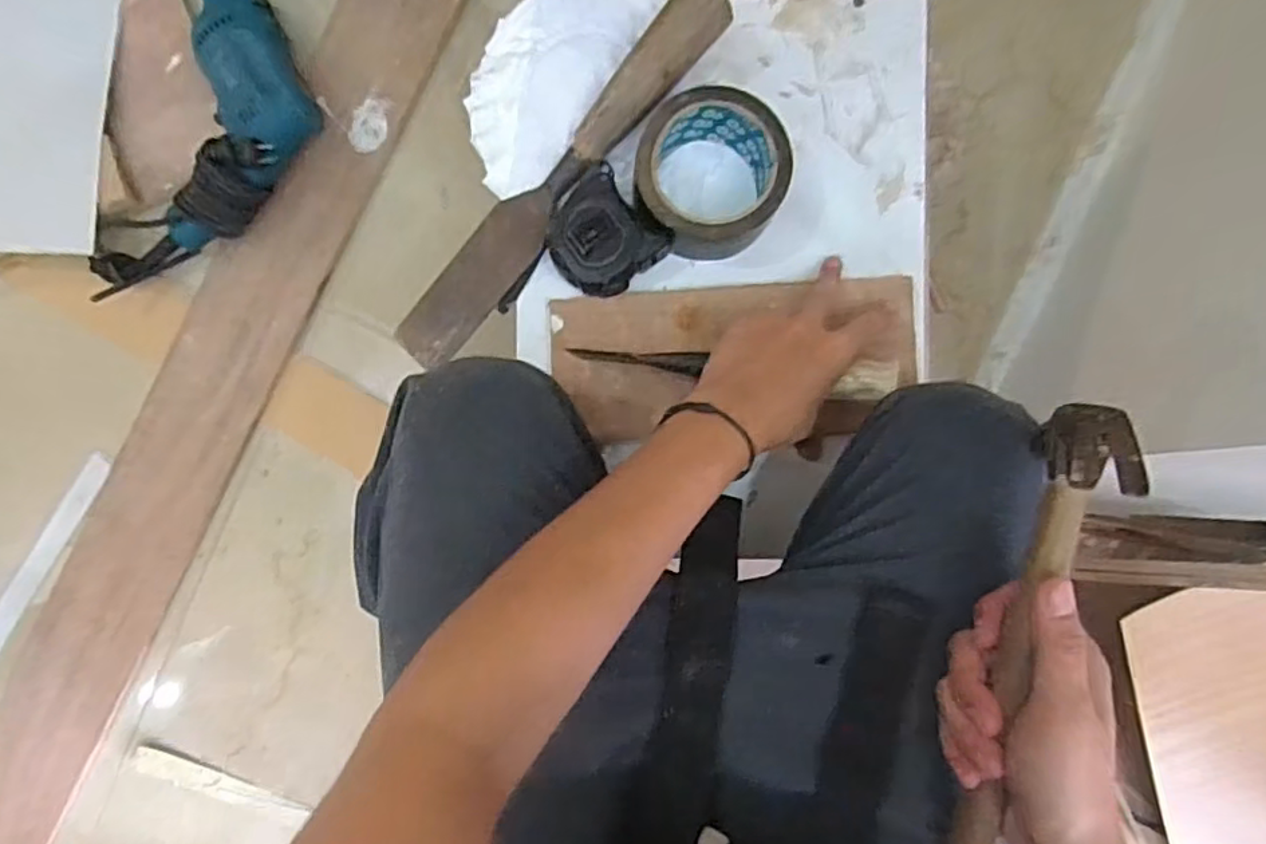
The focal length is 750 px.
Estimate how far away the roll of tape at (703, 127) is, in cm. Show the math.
Edge pixels: (712, 85), (712, 260)
Physical size ≈ 11.8 cm
Size in pixels = 260 − 85 = 175 px
Depth = focal length × physical size / size in pixels = 750 × 11.8 / 175 = 50.6 cm
